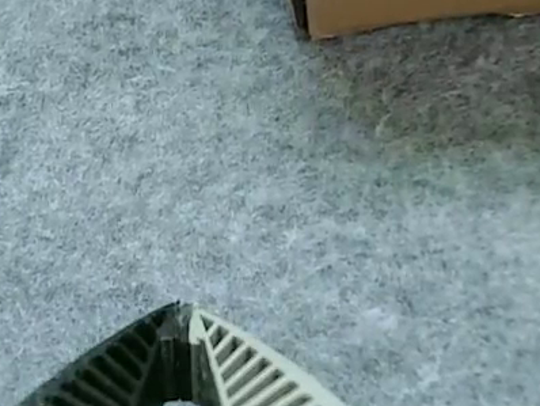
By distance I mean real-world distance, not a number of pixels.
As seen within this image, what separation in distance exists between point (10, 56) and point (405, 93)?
10.3 centimetres

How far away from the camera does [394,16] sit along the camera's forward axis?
152 millimetres

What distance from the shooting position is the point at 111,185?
0.149 meters

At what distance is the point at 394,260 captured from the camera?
0.140 meters

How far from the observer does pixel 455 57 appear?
153mm

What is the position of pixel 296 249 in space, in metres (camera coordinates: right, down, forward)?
(0.006, 0.011, 0.142)

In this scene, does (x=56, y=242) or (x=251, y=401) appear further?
(x=56, y=242)

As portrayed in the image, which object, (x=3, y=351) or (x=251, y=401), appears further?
(x=3, y=351)

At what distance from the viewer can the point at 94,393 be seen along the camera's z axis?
0.305 ft

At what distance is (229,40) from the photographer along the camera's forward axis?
0.158 metres

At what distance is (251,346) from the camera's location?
106 millimetres

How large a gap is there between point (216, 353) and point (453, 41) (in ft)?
0.315

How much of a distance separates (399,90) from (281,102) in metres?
0.028

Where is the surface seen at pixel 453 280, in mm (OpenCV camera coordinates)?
(39, 17, 138)

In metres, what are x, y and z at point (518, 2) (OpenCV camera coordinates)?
(0.056, -0.046, 0.150)

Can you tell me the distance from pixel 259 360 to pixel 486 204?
6.8 centimetres

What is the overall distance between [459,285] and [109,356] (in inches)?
3.02

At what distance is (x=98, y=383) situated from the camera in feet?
0.317

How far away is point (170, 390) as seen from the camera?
112 millimetres

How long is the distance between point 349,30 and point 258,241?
0.056 metres
